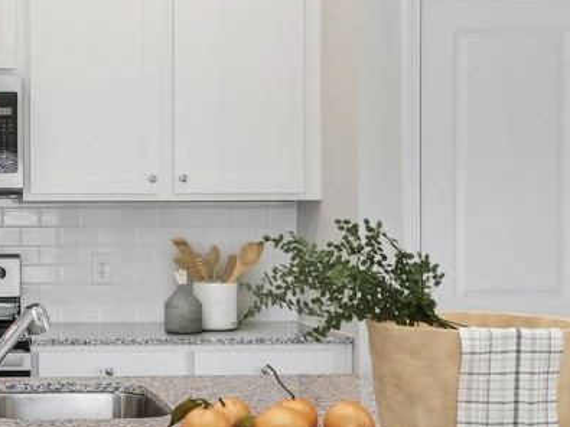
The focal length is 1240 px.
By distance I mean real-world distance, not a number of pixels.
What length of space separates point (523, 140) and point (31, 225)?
1666mm

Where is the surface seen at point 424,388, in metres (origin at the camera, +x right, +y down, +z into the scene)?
(0.19, 0.26, 1.93)

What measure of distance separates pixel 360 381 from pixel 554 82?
166 cm

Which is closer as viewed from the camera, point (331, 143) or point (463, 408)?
point (463, 408)

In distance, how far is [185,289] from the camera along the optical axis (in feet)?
14.1

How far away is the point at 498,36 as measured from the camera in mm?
4051

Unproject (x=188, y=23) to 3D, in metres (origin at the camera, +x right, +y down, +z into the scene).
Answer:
(-0.34, -0.64, 4.23)

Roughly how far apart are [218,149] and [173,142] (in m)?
0.15

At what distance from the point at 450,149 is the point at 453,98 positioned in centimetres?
16

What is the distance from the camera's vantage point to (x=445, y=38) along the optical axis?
4010mm

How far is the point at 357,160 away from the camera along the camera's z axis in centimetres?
397

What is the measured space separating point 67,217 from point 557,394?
109 inches

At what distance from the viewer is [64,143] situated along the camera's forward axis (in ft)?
13.6

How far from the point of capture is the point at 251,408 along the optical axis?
7.74 ft

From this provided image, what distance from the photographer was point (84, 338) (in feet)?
12.8

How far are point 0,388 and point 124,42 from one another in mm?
2011

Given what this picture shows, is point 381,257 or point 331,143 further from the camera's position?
point 331,143

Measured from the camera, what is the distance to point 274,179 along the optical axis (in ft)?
14.1

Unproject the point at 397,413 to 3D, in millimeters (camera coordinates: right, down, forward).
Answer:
(156, 301, 1971)

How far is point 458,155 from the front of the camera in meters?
4.05
